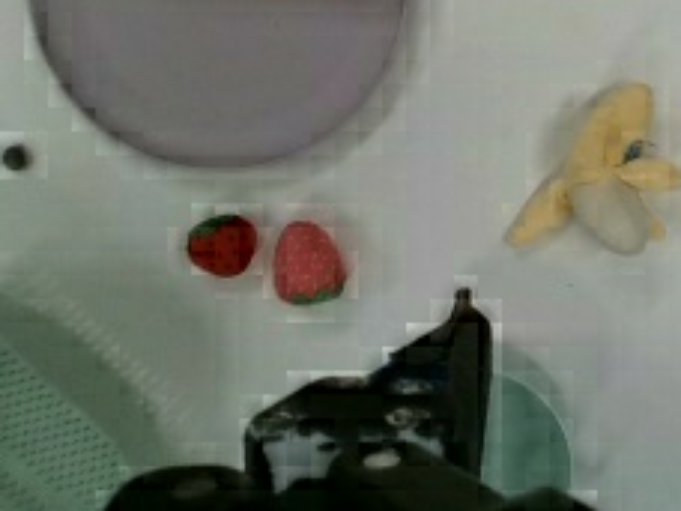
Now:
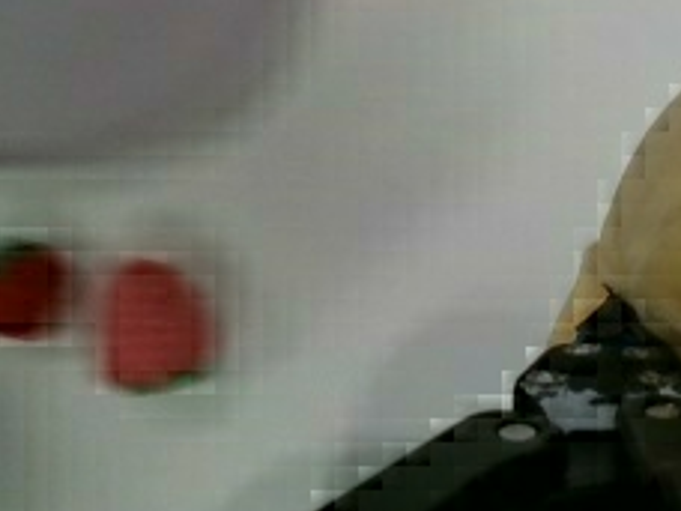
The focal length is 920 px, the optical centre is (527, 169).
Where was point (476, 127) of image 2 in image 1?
[487, 148]
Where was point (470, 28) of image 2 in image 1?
[480, 88]
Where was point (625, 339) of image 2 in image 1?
on the gripper
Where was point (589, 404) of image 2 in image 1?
on the gripper
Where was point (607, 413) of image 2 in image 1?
on the gripper
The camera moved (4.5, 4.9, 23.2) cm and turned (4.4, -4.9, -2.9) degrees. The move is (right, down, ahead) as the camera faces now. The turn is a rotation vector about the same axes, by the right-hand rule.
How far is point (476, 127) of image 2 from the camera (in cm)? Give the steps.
Same point in image 1: (487, 148)
Lens distortion: small
Without the rotation = (487, 148) rotated by (-4.4, 4.9, 2.9) degrees = (565, 219)
Shift in y = 219 − 127 = 92 px
Pixels from centre = 219 − 169 = 50 px
Depth = (focal length × move down − pixels from centre × move ahead) ÷ shift = (920 × 4.9 − 50 × 23.2) ÷ 92 = (4508 − 1160) ÷ 92 = 3348 ÷ 92 = 36.4 cm
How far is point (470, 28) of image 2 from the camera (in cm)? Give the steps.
Same point in image 1: (480, 88)
Lens distortion: small
Without the rotation = (480, 88) rotated by (-4.4, 4.9, 2.9) degrees = (561, 159)
Shift in y = 159 − 28 = 131 px
Pixels from centre = 159 − 169 = -10 px
Depth = (focal length × move down − pixels from centre × move ahead) ÷ shift = (920 × 4.9 − (-10) × 23.2) ÷ 131 = (4508 − (-232)) ÷ 131 = 4740 ÷ 131 = 36.2 cm
